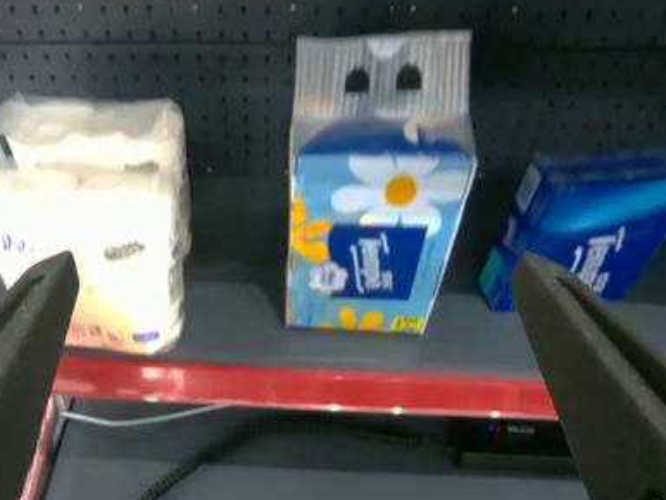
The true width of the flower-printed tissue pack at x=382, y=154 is 13.3 cm.
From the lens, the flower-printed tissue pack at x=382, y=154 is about 41.2 cm away.
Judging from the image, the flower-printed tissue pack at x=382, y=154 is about 25.8 cm long.
